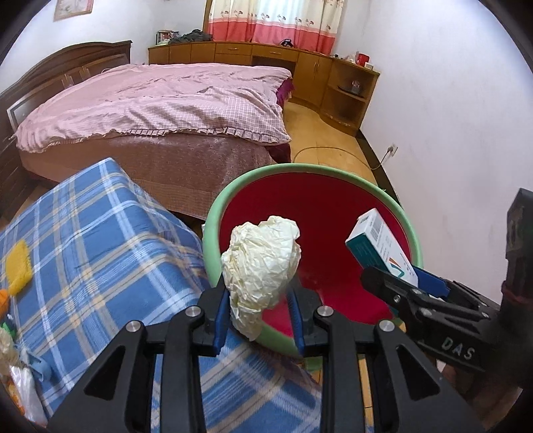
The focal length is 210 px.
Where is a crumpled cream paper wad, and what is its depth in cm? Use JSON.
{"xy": [261, 263], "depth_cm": 9.4}
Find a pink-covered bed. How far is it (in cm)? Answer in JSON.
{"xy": [156, 103], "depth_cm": 59.1}
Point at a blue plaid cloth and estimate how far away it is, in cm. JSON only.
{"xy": [99, 240], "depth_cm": 17.8}
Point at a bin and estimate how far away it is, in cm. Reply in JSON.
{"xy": [213, 213], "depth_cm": 19.3}
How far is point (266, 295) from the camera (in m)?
0.094
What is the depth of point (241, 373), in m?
0.123
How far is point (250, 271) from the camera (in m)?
0.092
